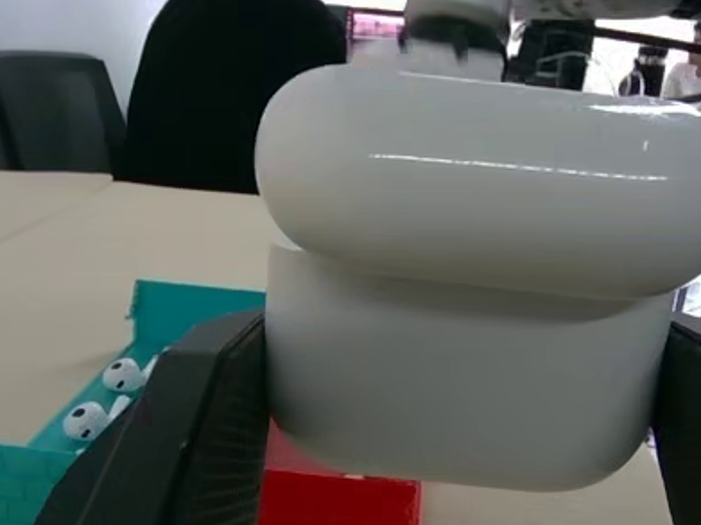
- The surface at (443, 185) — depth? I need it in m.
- Approx. 0.073 m
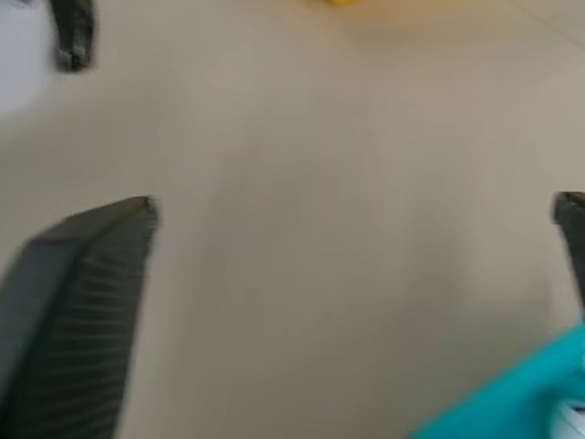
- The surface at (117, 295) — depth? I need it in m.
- Approx. 0.084 m
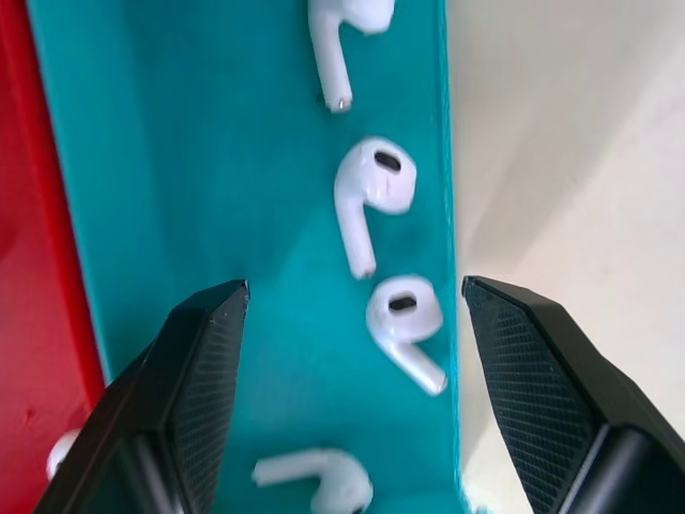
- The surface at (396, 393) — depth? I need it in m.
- Approx. 0.115 m
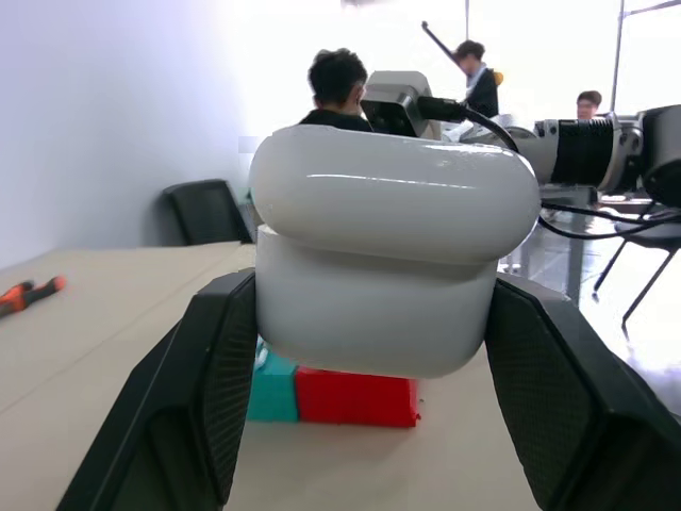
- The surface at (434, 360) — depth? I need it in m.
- Approx. 0.085 m
